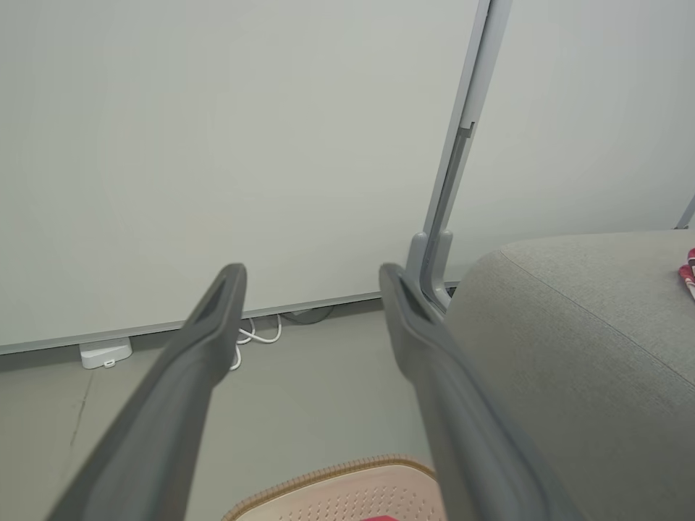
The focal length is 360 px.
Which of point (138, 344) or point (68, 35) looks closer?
point (68, 35)

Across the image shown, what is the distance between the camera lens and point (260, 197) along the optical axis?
2.163 feet

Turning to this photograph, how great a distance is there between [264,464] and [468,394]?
24.05 inches

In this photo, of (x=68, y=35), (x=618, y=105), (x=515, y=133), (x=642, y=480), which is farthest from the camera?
(x=618, y=105)

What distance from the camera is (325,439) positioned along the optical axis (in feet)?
2.058

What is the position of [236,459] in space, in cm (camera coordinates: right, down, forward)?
(-18.0, 32.6, 56.9)

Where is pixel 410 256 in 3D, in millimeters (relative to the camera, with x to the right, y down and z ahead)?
(158, -10, 894)

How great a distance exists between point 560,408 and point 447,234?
0.503 m

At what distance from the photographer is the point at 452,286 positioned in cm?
103.2

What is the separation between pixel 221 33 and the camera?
0.506 metres

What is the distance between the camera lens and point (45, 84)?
445 millimetres

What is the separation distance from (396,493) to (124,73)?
69.0 centimetres

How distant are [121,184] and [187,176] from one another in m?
0.104

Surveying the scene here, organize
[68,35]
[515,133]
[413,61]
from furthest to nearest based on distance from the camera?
[515,133] → [413,61] → [68,35]

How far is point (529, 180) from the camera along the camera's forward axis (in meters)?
0.923

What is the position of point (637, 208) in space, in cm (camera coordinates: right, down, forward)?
(93.9, -17.0, 116.9)

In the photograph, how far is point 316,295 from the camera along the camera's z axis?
2.738 ft

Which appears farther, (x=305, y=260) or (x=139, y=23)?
(x=305, y=260)

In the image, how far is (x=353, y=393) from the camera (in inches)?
28.47

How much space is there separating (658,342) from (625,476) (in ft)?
0.500

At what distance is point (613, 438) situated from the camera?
1.347ft

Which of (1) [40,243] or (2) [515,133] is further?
(2) [515,133]

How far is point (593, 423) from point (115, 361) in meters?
0.811
